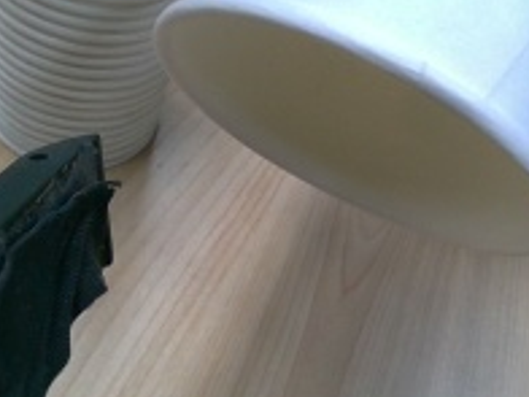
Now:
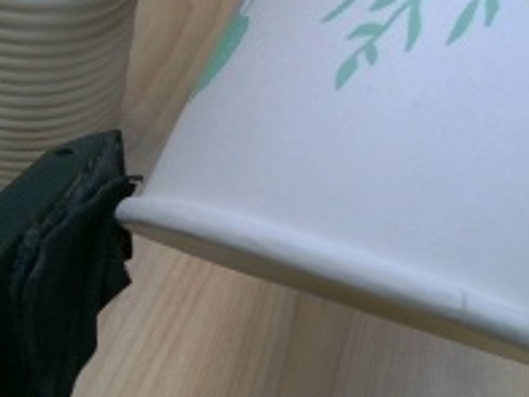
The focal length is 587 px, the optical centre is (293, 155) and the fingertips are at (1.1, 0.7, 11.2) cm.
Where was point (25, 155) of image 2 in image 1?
[72, 124]
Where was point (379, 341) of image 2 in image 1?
[391, 339]
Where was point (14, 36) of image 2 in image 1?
[78, 9]
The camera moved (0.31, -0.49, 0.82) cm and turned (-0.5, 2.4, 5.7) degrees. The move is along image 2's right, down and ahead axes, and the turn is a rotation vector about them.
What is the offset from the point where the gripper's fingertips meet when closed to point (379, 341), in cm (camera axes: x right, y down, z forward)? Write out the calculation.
Same point in image 1: (391, 339)
Lens distortion: small
With the camera's turn undone = (391, 339) rotated by (0.5, -2.4, -5.7) degrees = (383, 323)
Disparity in y = 323 − 341 = -18 px
Pixels from centre = 323 − 155 = 168 px
Depth = (focal length × move down − pixels from centre × move ahead) / disparity = (587 × (-0.49) − 168 × 0.82) / (-18) = (-287.63 − 137.76) / (-18) = -425.39 / (-18) = 23.6 cm
Right of the camera = (x − centre x) × depth / focal length = (379 − 293) × 23.6 / 587 = 3.5 cm
Down from the camera = (y − centre y) × depth / focal length = (341 − 155) × 23.6 / 587 = 7.5 cm
Offset = (right, down, depth) − fingertips = (3.5, 7.5, 23.6) − (1.1, 0.7, 11.2) = (2.4, 6.8, 12.4) cm
Is that point where the fingertips would close? no
